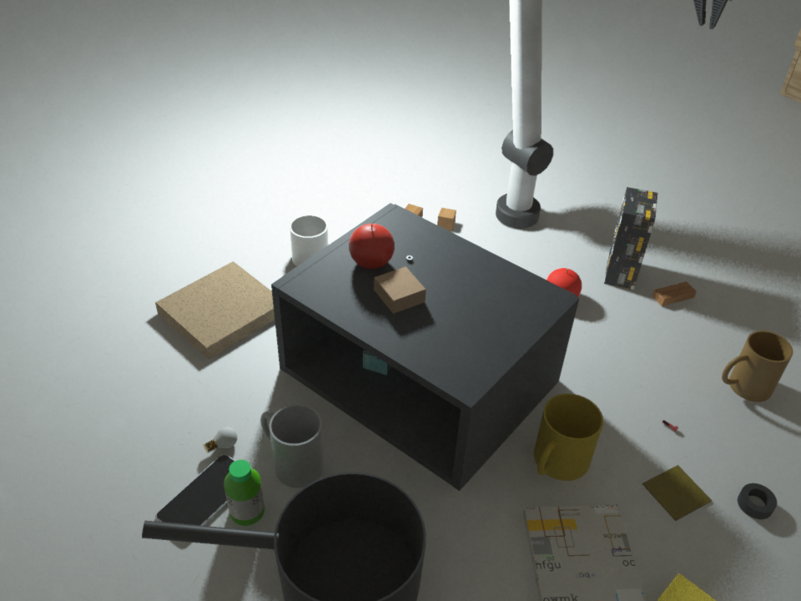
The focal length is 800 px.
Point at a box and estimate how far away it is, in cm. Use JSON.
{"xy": [219, 309], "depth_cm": 148.6}
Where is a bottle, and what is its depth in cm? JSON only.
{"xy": [244, 493], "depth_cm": 113.6}
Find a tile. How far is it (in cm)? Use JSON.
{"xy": [677, 492], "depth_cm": 125.0}
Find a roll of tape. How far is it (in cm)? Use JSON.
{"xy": [753, 507], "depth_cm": 121.5}
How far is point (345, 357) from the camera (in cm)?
142.4
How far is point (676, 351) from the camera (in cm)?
148.4
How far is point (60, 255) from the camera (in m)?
1.631
